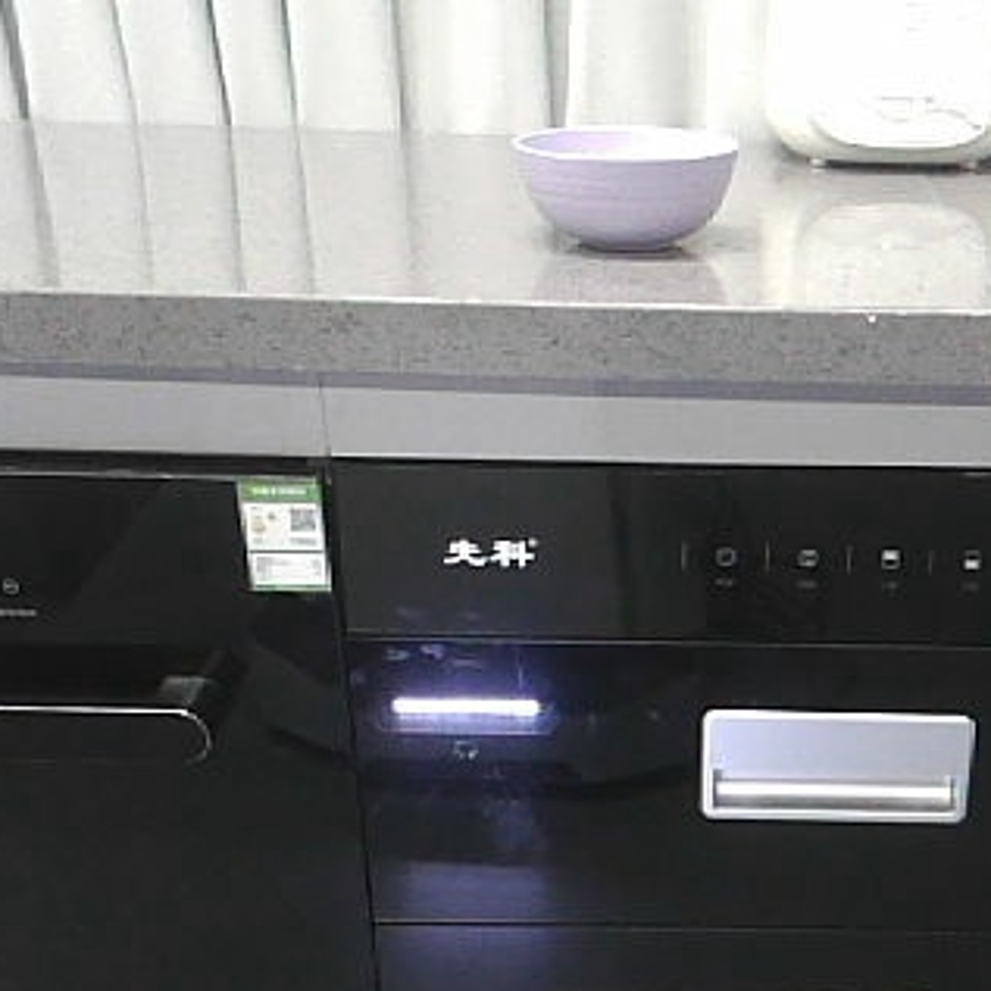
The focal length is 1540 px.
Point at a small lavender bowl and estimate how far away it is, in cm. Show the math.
Location: (617, 186)
Endpoints: (526, 189), (726, 189)
Size in the image = 726 - 526 = 200 px
Actual size ≈ 11.6 cm
Distance from the camera = focal length × actual size / size in the image = 1540 × 11.6 / 200 = 89.3 cm
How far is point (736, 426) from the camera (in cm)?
84.3
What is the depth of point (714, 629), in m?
0.90
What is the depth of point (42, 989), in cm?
100.0
